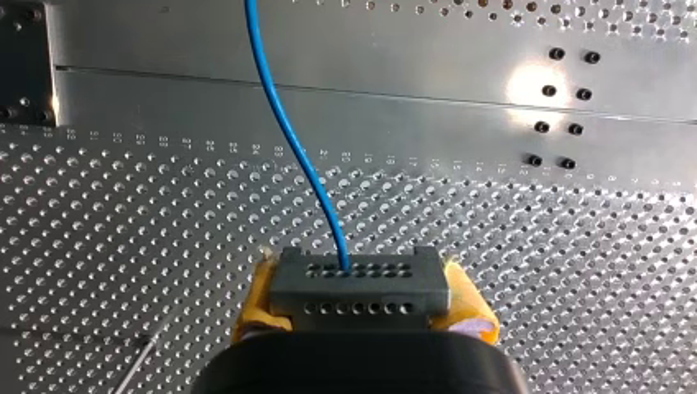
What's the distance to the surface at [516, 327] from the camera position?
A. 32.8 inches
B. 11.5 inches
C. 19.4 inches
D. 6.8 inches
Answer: C
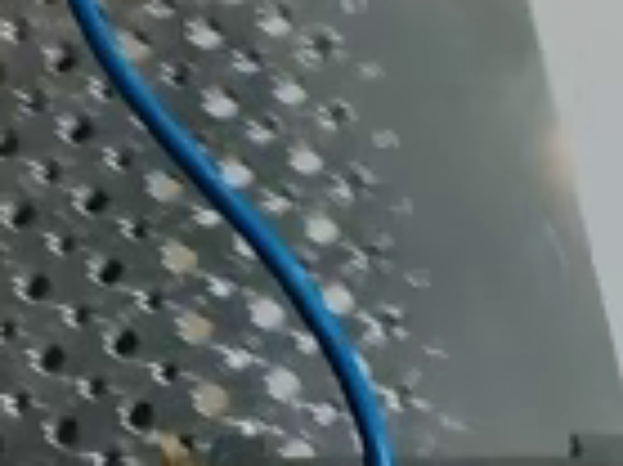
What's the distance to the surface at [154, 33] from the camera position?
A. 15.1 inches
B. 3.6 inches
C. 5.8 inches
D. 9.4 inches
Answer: A
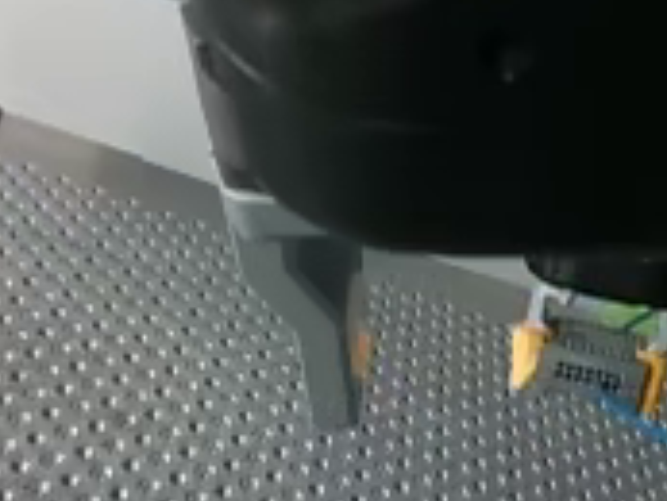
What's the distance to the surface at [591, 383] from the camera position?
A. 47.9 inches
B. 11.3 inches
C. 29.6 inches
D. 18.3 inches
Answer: D
